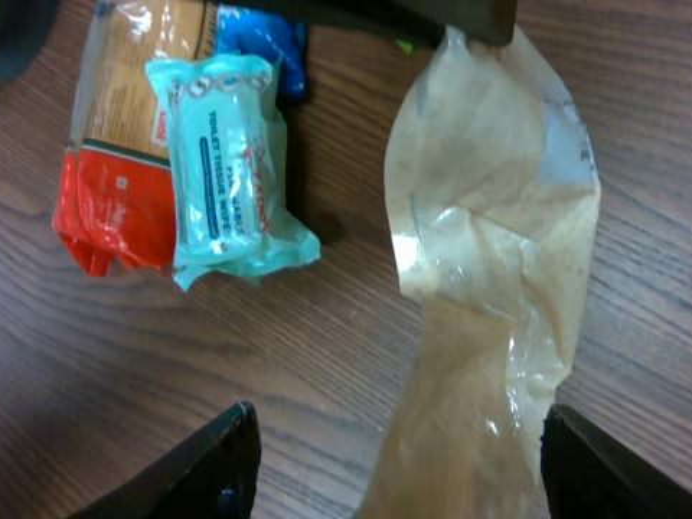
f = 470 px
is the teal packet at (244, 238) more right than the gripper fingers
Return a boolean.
false

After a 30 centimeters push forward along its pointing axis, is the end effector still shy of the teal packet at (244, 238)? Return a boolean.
false

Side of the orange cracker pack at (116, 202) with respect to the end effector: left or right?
left

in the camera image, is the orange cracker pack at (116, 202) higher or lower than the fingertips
higher

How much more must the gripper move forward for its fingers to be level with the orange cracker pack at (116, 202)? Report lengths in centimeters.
15

